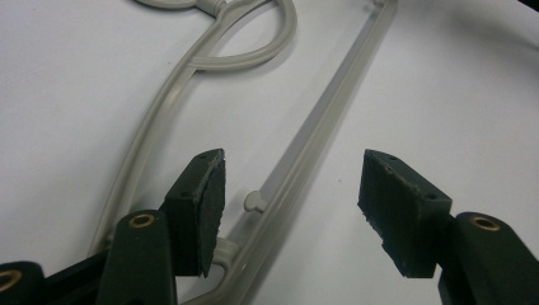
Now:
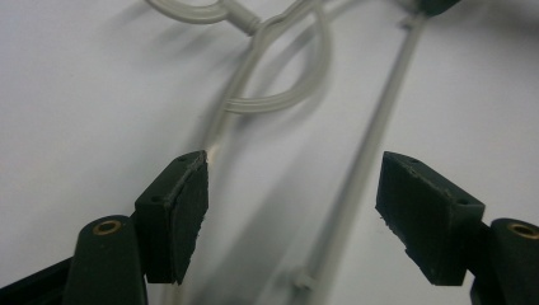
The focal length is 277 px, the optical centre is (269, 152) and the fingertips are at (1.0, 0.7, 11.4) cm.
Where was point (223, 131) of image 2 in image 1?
[186, 82]
